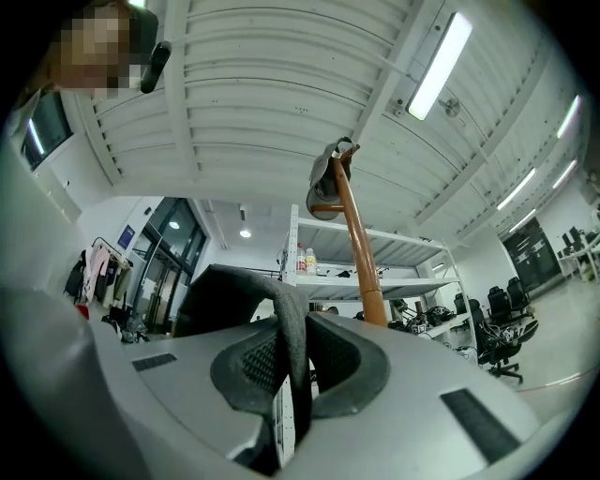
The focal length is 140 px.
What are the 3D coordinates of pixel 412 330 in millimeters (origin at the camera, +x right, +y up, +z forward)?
(847, -687, 815)

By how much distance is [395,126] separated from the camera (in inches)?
44.52

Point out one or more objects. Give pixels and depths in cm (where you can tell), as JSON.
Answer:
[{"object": "cap", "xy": [323, 183], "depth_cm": 44.0}, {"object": "pole", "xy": [361, 254], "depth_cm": 22.9}, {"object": "strap", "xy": [292, 329]}]

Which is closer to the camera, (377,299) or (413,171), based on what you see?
(377,299)

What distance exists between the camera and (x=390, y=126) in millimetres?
1142

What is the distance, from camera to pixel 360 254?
0.754 ft

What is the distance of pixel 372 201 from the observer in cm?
209.3

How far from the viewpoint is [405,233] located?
233.0 centimetres

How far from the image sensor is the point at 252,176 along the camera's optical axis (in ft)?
5.788

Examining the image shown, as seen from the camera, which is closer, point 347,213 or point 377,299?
point 377,299

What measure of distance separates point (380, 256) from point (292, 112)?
5.868ft

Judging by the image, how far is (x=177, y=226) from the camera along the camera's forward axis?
150.86 inches

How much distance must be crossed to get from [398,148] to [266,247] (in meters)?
5.838

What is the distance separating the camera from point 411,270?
1849mm

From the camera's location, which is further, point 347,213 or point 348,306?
point 348,306

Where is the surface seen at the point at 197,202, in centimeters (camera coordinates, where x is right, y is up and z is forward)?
(-374.6, 136.8, 421.0)

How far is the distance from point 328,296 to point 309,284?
22.36 inches

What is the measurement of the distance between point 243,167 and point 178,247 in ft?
14.379
